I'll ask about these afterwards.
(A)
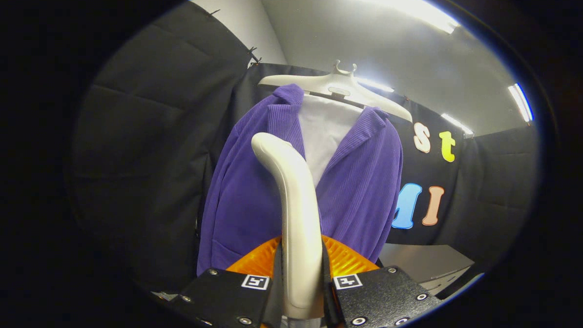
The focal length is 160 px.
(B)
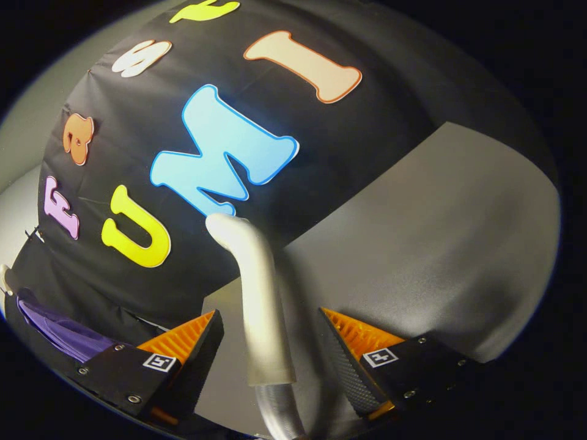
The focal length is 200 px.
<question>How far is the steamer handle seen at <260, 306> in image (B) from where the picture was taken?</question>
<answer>Approx. 14.9 cm.</answer>
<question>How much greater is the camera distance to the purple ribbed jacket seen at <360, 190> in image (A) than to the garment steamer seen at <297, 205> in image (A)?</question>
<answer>Approx. 13.4 cm.</answer>
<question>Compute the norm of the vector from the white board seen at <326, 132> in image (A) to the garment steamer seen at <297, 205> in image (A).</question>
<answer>Approx. 21.5 cm.</answer>
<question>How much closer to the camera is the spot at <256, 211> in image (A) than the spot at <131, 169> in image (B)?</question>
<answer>15.5 cm.</answer>
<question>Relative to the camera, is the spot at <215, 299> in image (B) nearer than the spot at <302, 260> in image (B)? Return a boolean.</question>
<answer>False</answer>
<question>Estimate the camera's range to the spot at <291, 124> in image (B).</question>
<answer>Approx. 41.3 cm.</answer>
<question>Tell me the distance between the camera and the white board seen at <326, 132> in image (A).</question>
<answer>Approx. 29.7 cm.</answer>
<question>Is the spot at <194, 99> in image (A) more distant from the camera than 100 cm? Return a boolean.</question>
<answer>False</answer>
